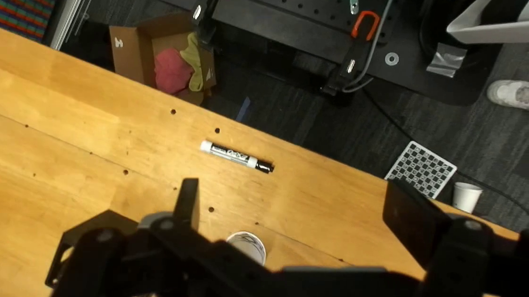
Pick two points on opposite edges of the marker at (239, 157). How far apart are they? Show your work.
Real size ≈ 12.1 cm
Edges: (201, 144), (273, 169)
Size in pixels = √((273 - 201)² + (169 - 144)²) = 76 px
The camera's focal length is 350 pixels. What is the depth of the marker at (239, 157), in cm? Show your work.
Distance from the camera = focal length · real size / size in pixels = 350 · 12.1 / 76 = 55.7 cm
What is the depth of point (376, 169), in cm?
136.8
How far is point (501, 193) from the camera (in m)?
1.313
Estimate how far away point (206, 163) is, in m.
0.569
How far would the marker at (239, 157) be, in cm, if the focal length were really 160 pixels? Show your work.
Distance from the camera = focal length · real size / size in pixels = 160 · 12.1 / 76 = 25.5 cm
